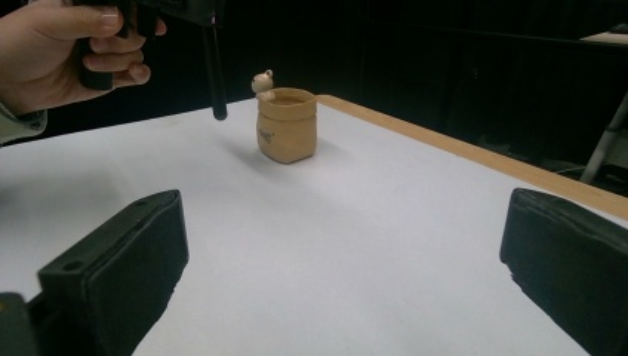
Q: Between the point at (165, 184) and the small tan sack-shaped cup at (286, 126), how far is it in centimetres? Number only.
A: 15.4
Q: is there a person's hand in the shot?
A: Yes, there's a hand at the upper left.
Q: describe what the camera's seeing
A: A tan sack-shaped pot with a small animal figure on its rim sits on a white table between two dark gripper jaws, with a hand holding a black device at the upper left.
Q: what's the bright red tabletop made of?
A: The tabletop is white, not red.
Q: Estimate the distance between the camera and the point at (425, 67). (Unit: centimetres) Number only.
A: 144.1
Q: Is it more than 70 cm from the camera to the point at (585, 140)? True or false?
A: True.
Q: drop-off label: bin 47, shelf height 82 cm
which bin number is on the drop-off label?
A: Bin 47
Q: Is the camera closer to the point at (283, 43) than to the small tan sack-shaped cup at (286, 126)? True or false?
A: False.
